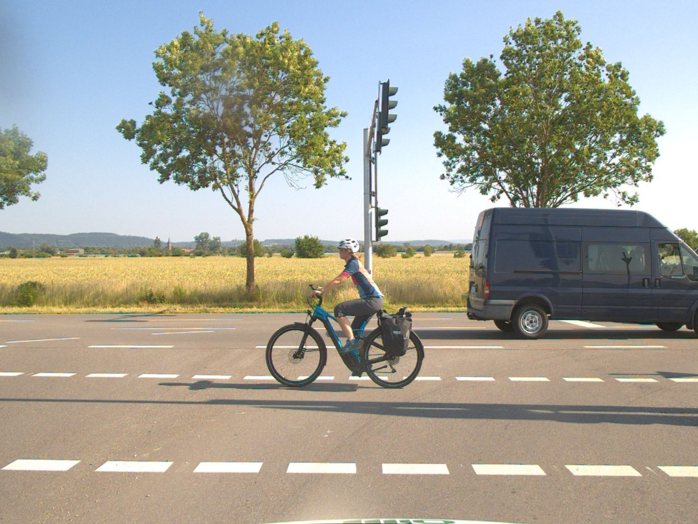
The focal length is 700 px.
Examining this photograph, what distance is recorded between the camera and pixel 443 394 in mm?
7988

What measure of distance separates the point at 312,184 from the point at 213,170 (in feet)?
17.2

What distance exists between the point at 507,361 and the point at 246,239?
23.8 m

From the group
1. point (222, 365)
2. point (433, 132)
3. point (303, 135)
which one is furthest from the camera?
point (433, 132)

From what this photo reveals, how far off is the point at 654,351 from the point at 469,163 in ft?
88.3

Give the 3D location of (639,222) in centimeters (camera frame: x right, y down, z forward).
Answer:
(600, -78, 1444)

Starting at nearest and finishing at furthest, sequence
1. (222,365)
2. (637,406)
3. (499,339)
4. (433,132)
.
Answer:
(637,406), (222,365), (499,339), (433,132)

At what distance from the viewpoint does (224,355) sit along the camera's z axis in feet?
37.5

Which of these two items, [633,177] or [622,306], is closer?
[622,306]

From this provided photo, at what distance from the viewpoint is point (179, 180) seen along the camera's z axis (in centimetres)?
3528

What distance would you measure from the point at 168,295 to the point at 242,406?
27.3 meters

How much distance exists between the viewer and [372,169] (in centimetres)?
2508

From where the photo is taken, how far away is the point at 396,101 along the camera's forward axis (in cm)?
1896

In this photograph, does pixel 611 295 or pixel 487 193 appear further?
pixel 487 193

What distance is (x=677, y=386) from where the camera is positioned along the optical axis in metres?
8.50

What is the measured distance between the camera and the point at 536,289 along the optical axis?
14168 millimetres

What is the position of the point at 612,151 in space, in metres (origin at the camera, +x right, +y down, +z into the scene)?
(12.69, -5.05, 33.68)

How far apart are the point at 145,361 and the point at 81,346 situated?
3.06m

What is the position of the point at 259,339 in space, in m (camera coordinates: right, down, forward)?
(-1.77, 1.46, 13.99)

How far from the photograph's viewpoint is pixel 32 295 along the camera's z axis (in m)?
32.6

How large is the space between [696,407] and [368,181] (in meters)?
18.4

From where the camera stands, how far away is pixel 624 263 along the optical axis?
1450 cm

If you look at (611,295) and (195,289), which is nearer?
(611,295)
